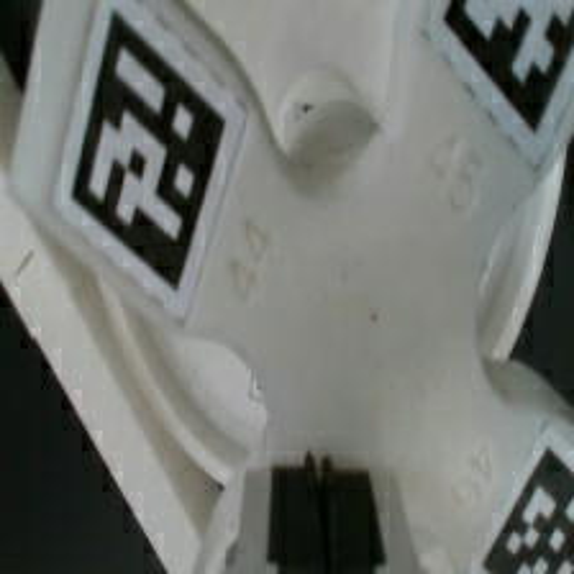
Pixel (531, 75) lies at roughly 71mm from the camera.
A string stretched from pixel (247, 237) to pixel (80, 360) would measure 133mm.
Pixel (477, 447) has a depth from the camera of 73mm.
